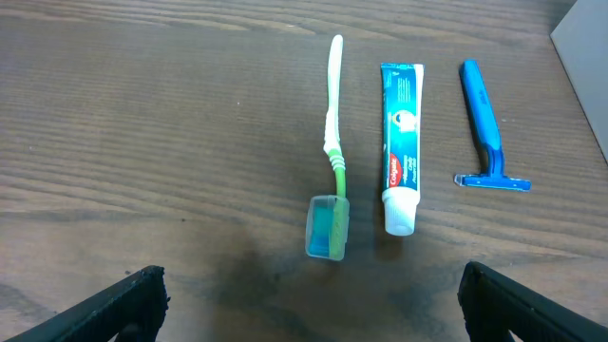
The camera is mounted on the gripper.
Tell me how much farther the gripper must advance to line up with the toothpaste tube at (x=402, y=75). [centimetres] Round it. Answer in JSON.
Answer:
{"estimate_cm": 17}
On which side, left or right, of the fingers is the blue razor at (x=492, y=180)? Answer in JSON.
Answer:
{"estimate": "right"}
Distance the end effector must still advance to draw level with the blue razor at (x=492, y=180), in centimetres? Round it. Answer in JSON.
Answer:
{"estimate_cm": 10}
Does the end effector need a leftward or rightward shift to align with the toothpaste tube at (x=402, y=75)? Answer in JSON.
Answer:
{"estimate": "right"}
